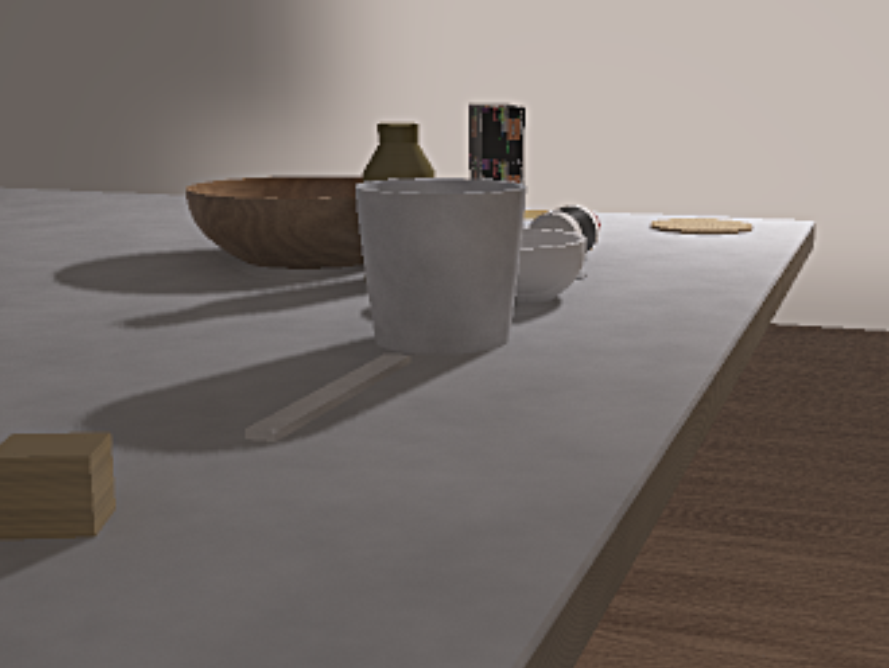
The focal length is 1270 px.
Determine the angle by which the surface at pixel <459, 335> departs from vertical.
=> 7°.
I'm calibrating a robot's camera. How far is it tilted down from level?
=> 12°.
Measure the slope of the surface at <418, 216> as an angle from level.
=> 85°.
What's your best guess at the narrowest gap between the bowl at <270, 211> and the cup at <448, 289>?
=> 19.1 cm.
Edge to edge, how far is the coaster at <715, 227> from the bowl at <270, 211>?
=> 26.5 cm.
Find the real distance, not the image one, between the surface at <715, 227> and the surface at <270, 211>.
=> 46.8 cm.
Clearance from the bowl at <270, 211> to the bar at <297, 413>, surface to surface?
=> 28.7 cm.
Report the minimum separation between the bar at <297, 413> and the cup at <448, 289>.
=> 2.2 cm.
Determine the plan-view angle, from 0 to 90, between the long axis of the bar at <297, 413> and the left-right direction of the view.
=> 69°.
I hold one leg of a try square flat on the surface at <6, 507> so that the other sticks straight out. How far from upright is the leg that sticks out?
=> 90°.
